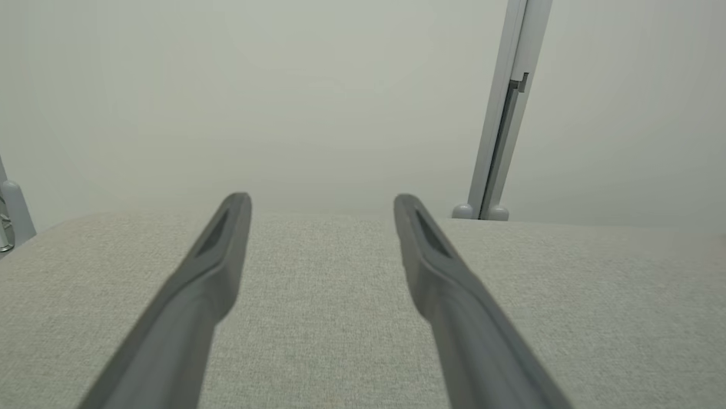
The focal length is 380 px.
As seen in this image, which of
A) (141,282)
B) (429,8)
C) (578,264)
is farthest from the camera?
(429,8)

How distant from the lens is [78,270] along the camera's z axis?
0.344 meters

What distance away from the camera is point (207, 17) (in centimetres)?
61.5

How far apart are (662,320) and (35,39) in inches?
39.28

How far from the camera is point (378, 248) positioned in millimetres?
407

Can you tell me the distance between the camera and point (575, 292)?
1.163 ft

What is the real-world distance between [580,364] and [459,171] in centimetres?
50.6

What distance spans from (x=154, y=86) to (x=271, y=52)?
0.786 ft

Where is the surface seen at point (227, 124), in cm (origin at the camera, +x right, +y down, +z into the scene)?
(-26.4, -15.6, 70.9)

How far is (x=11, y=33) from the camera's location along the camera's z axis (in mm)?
620

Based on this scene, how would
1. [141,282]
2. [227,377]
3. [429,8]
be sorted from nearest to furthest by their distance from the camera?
[227,377] → [141,282] → [429,8]

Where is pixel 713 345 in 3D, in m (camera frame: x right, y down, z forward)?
(0.271, 0.109, 0.308)

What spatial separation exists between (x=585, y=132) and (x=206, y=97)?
715mm

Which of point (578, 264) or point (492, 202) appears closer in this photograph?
point (578, 264)

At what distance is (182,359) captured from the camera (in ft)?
0.206

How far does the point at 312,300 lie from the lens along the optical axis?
325mm

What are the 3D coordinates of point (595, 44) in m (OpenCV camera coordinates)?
(0.394, -0.272, 0.644)

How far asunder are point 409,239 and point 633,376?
278 millimetres

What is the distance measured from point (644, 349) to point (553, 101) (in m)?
0.507

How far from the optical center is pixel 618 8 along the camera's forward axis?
616 mm

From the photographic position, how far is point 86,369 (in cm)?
24.8

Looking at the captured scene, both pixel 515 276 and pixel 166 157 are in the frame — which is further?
pixel 166 157

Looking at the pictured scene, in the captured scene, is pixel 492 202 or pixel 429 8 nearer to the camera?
pixel 429 8
